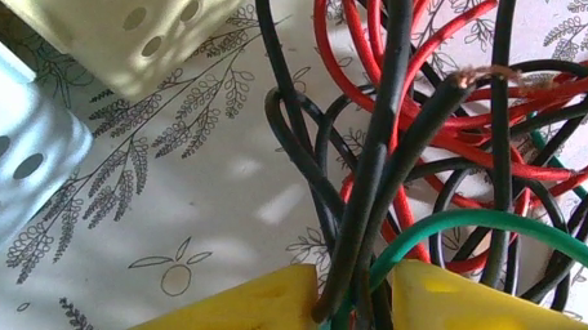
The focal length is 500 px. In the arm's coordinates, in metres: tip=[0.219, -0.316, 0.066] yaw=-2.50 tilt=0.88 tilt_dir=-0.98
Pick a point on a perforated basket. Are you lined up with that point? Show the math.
Perforated basket: at (4, 147)
Going straight down, the gripper lands at: (355, 287)
Error right in the image: about -0.077 m
Error up in the image: about 0.030 m
Image right, in the arm's axes = (cos(yaw), sin(yaw)) = (cos(-2.50), sin(-2.50)) = (-0.801, -0.598)
Image up, in the arm's axes = (-sin(yaw), cos(yaw)) = (0.598, -0.801)
Move = error right * image right + error up * image up = -0.077 * (-0.801, -0.598) + 0.030 * (0.598, -0.801) = (0.080, 0.022) m
Goal = tip + move = (0.219, -0.316) + (0.080, 0.022) = (0.299, -0.294) m
Length of the move = sqrt(0.080^2 + 0.022^2) = 0.083 m
Lined up (within 0.02 m)? 0.083 >= 0.02, so no
